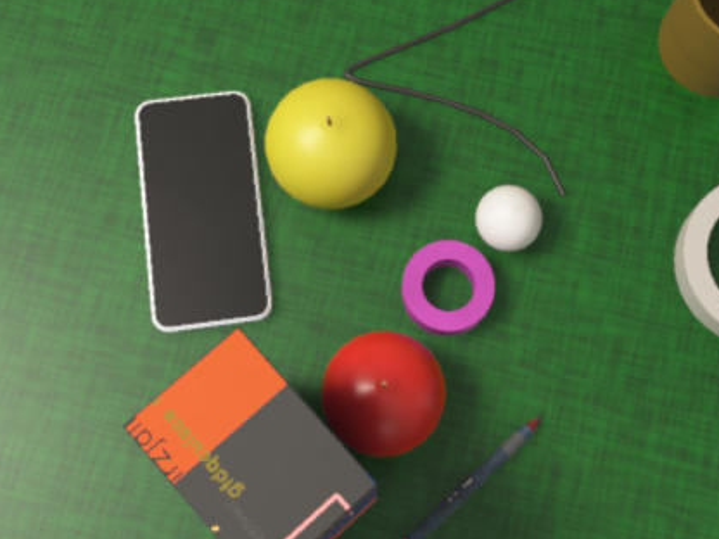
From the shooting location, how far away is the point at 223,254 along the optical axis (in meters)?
0.763

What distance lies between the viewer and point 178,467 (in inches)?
22.46

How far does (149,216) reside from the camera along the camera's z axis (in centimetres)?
76.8

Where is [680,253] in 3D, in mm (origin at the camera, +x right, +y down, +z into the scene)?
(195, -10, 753)

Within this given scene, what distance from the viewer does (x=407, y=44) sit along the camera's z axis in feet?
2.613

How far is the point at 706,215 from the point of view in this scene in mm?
749

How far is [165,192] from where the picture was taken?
2.531ft

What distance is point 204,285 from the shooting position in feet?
2.488

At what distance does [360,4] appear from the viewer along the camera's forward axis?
0.807 meters

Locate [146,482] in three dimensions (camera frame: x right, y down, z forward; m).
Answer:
(-0.122, 0.122, 0.742)

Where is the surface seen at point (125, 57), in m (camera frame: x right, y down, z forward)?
(-0.147, -0.134, 0.800)

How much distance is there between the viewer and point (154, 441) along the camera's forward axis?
1.881 ft
